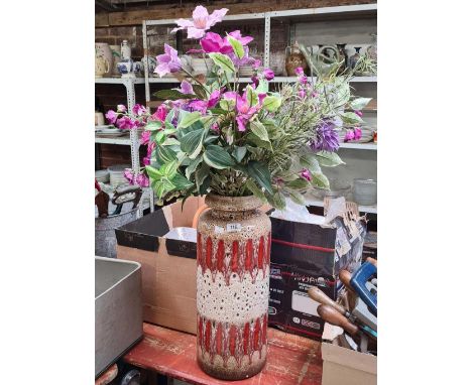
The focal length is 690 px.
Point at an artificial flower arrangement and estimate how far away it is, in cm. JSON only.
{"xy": [240, 125], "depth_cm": 158.0}
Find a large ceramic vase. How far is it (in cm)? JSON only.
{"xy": [233, 287], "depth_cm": 176.4}
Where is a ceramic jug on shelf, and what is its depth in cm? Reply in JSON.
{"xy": [295, 59], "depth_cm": 390.9}
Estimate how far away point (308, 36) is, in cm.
439.9
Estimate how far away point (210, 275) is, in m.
1.77
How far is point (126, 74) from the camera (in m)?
4.47
